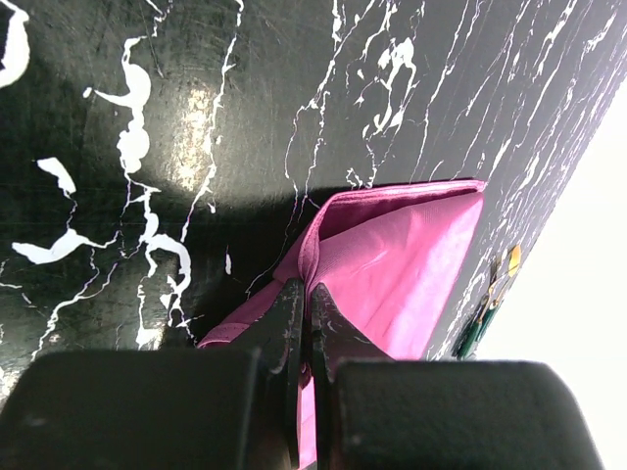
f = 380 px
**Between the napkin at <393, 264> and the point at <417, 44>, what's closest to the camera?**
the point at <417, 44>

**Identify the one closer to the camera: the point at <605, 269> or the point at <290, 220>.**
the point at <290, 220>

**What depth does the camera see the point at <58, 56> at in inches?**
3.3 in

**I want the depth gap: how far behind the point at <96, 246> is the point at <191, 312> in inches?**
1.6 in

